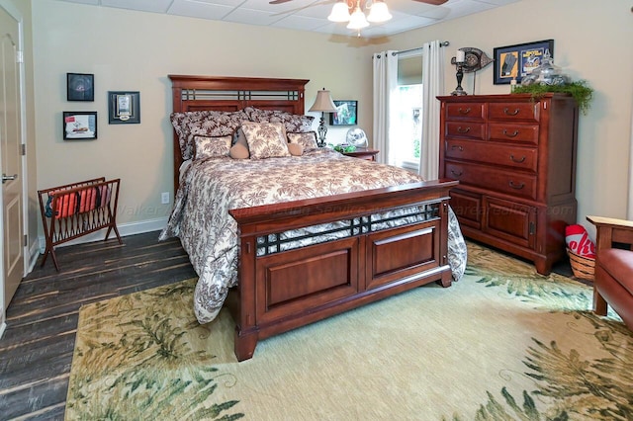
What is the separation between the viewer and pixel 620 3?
326 centimetres

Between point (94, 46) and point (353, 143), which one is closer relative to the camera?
point (94, 46)

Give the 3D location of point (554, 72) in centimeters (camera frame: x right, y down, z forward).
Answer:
(202, -117, 352)

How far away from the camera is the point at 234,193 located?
2.58m

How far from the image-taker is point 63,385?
6.81 ft

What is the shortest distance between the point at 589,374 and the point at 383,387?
3.55 feet

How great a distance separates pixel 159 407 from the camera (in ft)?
6.30

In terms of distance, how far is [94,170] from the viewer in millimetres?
4293

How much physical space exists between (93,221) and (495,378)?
154 inches

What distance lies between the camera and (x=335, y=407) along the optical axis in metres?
1.92

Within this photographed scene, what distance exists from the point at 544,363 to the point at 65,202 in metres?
3.70

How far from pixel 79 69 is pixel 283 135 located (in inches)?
82.1

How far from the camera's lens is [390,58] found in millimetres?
5523

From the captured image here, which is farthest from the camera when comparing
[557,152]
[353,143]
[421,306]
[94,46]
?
[353,143]

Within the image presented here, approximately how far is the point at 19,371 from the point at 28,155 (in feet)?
7.09

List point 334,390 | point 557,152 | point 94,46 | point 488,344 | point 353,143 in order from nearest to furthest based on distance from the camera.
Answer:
point 334,390, point 488,344, point 557,152, point 94,46, point 353,143

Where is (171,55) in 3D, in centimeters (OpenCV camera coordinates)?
(-157, -168, 448)

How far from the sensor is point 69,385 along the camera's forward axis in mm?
2072

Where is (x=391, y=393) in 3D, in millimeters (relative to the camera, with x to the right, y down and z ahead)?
(363, 891, 2008)

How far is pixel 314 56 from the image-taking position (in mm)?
5418

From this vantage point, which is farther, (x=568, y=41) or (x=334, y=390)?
(x=568, y=41)

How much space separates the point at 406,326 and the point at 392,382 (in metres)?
0.60

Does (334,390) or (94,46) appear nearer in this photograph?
(334,390)
